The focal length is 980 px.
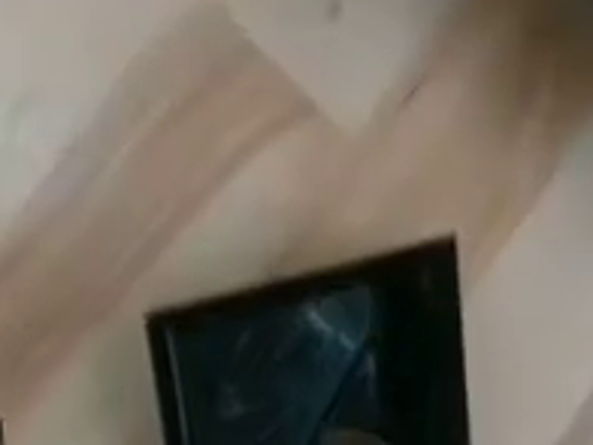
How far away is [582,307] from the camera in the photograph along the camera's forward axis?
226 millimetres

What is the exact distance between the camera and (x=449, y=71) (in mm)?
200

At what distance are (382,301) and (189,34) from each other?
5.8 cm

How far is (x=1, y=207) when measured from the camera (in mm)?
155

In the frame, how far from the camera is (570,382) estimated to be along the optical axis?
0.745 feet

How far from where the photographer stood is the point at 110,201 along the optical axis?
165 mm

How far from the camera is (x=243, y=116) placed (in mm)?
177

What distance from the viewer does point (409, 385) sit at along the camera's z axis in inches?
7.36

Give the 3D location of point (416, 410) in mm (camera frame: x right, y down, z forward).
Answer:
(21, 35, 188)

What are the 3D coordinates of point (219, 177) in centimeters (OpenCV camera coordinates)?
(-1.4, -0.8, 17.6)

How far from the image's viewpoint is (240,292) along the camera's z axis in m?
0.17

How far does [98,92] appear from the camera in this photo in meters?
0.16

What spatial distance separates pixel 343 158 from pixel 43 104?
5.9 centimetres

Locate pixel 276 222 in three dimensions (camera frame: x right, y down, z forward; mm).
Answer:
(-4, 0, 183)

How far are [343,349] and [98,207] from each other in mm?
51
